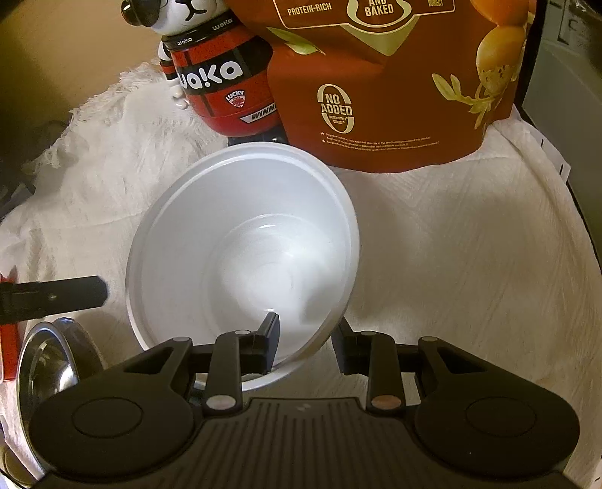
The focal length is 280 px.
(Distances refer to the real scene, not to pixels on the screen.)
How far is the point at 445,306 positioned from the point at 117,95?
0.43m

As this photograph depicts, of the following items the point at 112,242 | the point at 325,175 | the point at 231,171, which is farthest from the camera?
the point at 112,242

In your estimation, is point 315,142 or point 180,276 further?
point 315,142

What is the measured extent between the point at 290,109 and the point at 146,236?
0.14 metres

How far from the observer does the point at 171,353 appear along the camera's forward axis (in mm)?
75

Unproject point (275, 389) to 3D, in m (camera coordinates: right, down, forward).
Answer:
(-0.020, 0.098, 0.185)

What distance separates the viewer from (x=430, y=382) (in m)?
0.07

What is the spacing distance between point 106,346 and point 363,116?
0.32m

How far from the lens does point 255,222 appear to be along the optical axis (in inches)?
6.70

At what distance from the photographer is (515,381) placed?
2.04 inches

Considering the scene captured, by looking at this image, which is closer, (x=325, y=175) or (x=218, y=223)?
(x=325, y=175)

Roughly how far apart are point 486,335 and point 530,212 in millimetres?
122

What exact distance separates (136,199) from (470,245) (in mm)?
358

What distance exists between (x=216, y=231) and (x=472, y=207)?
0.673ft

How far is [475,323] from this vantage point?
0.17m

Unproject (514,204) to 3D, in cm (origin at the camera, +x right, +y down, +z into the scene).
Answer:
(19.1, -4.4, 19.8)

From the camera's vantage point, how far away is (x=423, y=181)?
0.23 m

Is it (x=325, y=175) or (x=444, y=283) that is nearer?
(x=325, y=175)

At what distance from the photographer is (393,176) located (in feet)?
0.78

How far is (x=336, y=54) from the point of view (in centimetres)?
14.3

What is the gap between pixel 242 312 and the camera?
17.4 cm

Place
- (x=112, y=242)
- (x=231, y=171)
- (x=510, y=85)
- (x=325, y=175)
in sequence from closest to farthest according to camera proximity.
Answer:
(x=325, y=175)
(x=231, y=171)
(x=510, y=85)
(x=112, y=242)

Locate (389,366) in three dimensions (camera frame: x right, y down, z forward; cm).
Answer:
(2.4, 3.2, 7.2)
